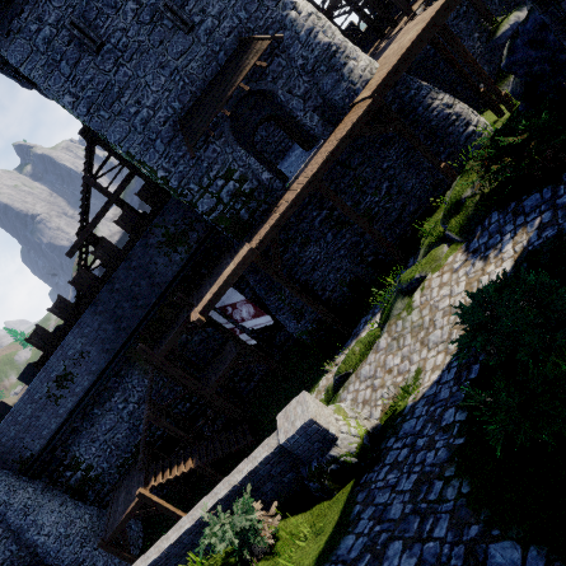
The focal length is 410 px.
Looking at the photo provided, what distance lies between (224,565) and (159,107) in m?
17.3

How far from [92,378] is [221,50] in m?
17.4

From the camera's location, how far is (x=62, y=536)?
1944 cm

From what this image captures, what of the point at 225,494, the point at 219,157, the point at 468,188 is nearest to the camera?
the point at 225,494

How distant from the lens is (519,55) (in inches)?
444

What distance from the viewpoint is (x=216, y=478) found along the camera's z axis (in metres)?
18.8

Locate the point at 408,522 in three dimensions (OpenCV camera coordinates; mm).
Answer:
(1866, 3632, 6345)

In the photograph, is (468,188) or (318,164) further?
(318,164)

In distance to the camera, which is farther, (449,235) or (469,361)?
(449,235)

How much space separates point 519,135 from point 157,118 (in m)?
14.0

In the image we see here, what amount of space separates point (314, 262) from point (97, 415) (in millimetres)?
14758

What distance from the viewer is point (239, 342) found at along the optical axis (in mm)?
19649

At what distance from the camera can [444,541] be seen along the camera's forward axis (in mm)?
5560

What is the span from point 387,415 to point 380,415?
354 mm

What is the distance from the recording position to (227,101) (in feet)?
59.2

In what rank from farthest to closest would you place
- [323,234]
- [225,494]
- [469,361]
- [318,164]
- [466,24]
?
[466,24]
[323,234]
[318,164]
[225,494]
[469,361]

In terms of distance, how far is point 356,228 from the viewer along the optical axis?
20.0 metres

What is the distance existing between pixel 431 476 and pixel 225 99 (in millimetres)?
16284

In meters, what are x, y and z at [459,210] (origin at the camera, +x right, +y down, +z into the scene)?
(5.17, -2.14, 12.95)

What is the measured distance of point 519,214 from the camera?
425 inches

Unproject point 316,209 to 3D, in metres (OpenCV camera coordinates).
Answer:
(1.45, -3.50, 19.85)

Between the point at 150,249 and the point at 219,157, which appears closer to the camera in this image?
the point at 219,157

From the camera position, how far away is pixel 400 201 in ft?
66.3
